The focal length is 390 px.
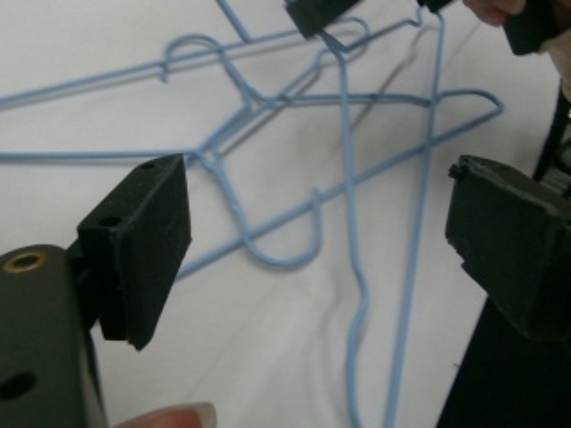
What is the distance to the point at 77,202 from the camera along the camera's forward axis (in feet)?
0.79

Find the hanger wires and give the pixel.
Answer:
[348,179]

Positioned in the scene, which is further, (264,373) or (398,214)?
(398,214)

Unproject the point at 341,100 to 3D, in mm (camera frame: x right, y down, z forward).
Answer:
(47, -94, 319)

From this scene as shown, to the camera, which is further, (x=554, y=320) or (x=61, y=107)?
(x=61, y=107)

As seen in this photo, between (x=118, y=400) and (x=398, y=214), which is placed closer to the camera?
(x=118, y=400)

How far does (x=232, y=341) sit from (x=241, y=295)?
2.6cm

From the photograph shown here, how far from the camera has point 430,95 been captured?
338mm

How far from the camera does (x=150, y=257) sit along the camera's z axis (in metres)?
0.09

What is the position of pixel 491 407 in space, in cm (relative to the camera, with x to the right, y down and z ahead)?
(11.2, 10.5, 20.6)

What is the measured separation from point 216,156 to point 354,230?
10.8cm

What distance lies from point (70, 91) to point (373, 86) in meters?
0.24

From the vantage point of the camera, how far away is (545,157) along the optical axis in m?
0.33

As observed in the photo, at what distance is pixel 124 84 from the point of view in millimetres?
300

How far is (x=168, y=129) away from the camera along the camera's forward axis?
281 mm

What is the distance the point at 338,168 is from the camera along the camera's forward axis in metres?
0.28

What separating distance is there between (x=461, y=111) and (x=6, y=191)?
0.34 meters

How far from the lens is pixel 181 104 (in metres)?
0.30
